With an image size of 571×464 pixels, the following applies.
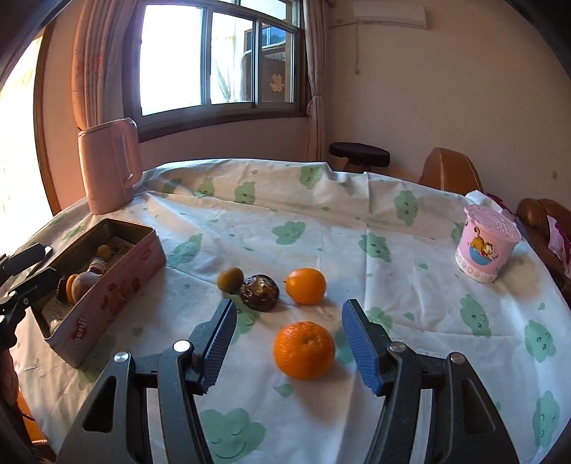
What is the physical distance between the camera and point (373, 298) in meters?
0.208

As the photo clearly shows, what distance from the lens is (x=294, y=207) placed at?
0.366 meters

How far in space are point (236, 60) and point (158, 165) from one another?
108.1cm

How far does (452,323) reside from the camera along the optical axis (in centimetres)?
17.6

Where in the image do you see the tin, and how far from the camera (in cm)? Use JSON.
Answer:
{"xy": [106, 285], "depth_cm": 16.6}

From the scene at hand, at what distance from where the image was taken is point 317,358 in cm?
13.4

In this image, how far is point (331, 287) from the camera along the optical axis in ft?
0.741

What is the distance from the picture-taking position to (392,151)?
2008mm

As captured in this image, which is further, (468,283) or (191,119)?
(191,119)

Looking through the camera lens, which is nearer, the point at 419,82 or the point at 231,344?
the point at 231,344

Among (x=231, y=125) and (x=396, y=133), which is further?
(x=396, y=133)

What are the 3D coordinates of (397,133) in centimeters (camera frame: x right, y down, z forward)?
(114.7, -118.1, 188.0)

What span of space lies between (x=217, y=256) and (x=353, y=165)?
195.3 cm

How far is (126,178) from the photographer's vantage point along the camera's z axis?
40.6 centimetres

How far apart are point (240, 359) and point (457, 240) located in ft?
1.210

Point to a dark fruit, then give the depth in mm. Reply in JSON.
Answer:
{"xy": [259, 292], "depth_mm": 198}

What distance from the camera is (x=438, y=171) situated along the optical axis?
100.3 centimetres

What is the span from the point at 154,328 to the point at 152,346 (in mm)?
21

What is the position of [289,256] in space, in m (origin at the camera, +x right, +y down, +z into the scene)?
(0.002, 0.013, 0.271)
